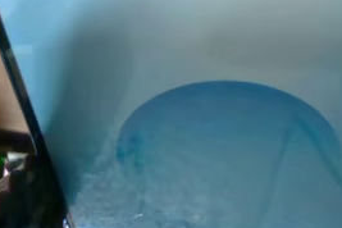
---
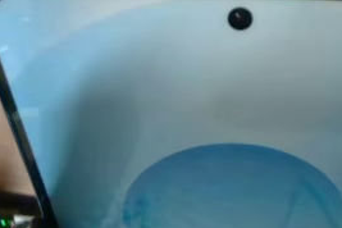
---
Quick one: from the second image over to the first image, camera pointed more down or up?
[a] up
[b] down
b
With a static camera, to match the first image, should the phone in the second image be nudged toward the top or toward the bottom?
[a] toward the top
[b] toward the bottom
a
